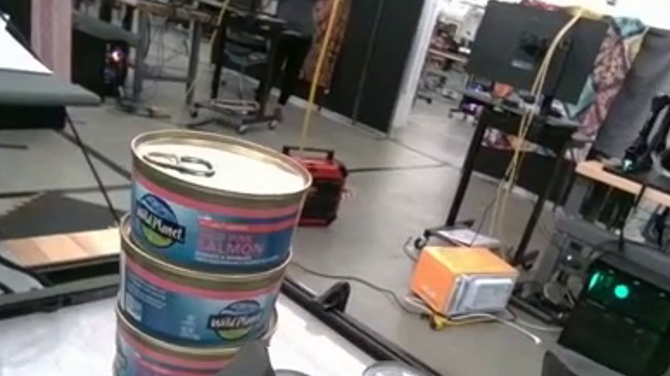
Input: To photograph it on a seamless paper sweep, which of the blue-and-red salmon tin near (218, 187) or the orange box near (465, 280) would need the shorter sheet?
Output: the blue-and-red salmon tin
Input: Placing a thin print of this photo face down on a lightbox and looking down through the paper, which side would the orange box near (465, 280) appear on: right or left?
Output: left
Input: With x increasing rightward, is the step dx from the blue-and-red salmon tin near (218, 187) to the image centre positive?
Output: yes
